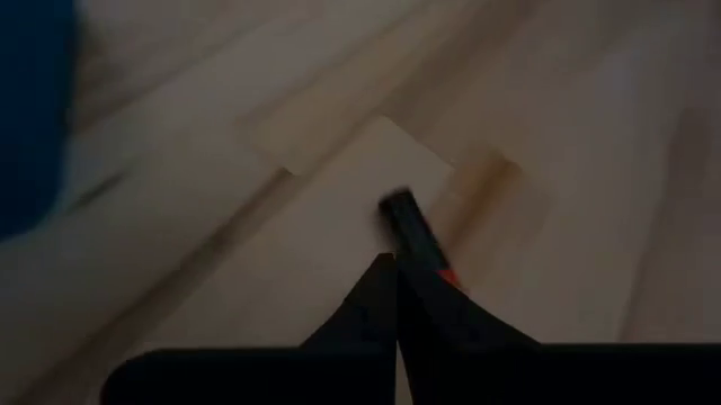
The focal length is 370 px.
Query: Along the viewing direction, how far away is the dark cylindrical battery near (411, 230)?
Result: 134 mm or so.
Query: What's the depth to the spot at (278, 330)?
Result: Somewhere near 116 mm.
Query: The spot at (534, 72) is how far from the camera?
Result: Around 205 mm.
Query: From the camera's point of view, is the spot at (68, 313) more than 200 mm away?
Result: no
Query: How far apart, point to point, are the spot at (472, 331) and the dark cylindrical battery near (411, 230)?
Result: Straight line: 74 mm.
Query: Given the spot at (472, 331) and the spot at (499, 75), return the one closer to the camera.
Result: The nearer one is the spot at (472, 331).
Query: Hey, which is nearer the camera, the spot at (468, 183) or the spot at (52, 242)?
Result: The spot at (52, 242) is closest.
